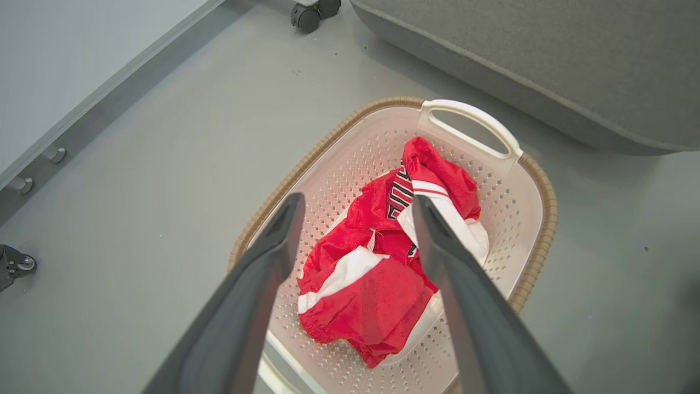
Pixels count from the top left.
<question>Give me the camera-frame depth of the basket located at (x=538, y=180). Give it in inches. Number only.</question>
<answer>10.0</answer>
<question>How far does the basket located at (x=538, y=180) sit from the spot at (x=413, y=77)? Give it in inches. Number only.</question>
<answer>13.2</answer>
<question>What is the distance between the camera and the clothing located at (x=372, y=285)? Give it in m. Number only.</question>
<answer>0.268</answer>
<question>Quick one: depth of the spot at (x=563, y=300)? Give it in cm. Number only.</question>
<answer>34.5</answer>
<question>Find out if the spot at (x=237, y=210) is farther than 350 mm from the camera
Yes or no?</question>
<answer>Yes.</answer>
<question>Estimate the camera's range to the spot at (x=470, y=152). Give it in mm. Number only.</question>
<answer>307</answer>
